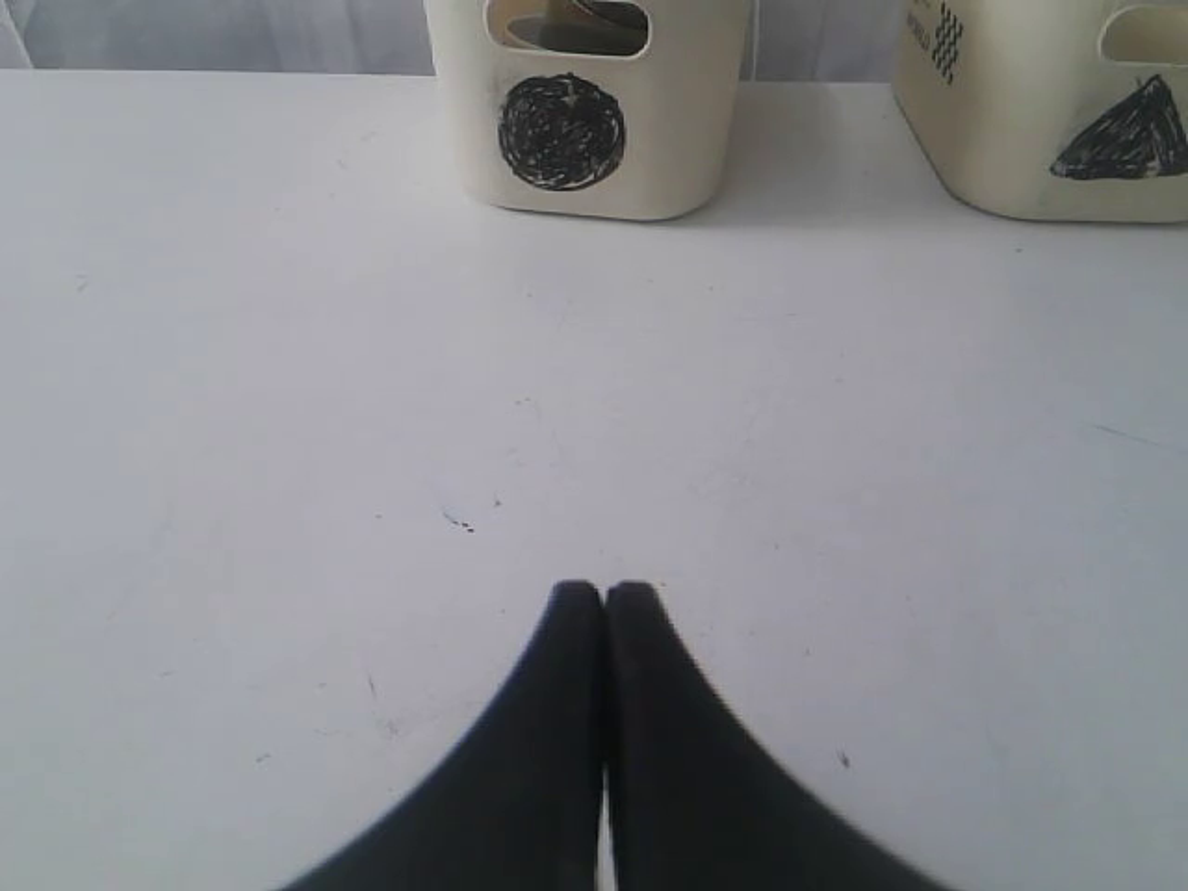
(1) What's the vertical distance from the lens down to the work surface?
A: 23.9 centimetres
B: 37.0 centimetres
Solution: A
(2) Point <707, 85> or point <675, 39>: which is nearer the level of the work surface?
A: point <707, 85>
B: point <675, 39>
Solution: A
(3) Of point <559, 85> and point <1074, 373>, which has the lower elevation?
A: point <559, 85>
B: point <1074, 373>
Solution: B
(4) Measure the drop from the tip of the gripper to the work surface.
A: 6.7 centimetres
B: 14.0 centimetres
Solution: B
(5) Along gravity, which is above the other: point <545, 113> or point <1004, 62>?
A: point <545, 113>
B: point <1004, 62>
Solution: B
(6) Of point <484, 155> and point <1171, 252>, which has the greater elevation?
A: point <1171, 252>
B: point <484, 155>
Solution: B
